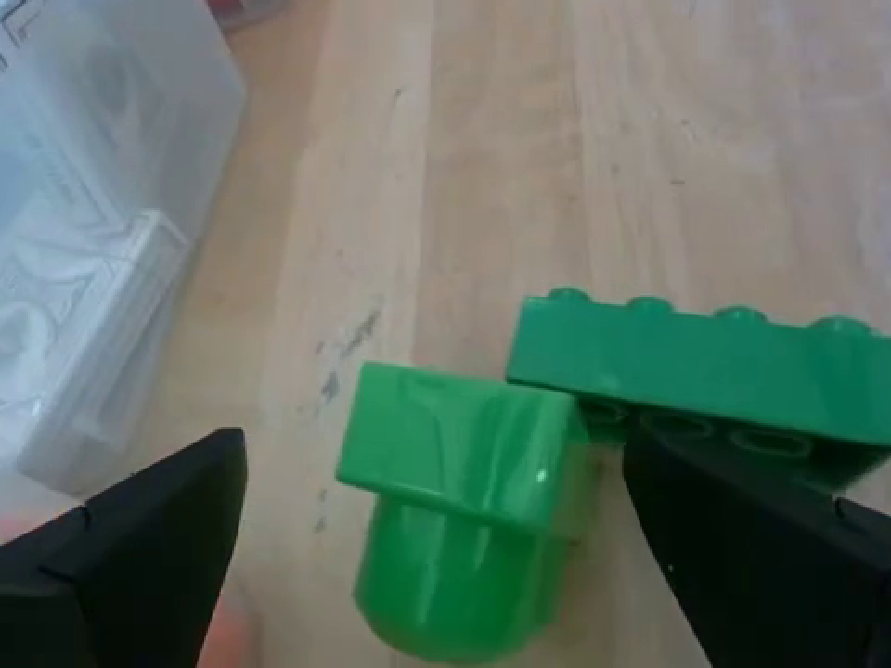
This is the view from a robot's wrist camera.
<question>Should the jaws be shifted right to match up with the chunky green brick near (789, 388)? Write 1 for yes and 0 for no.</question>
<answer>1</answer>
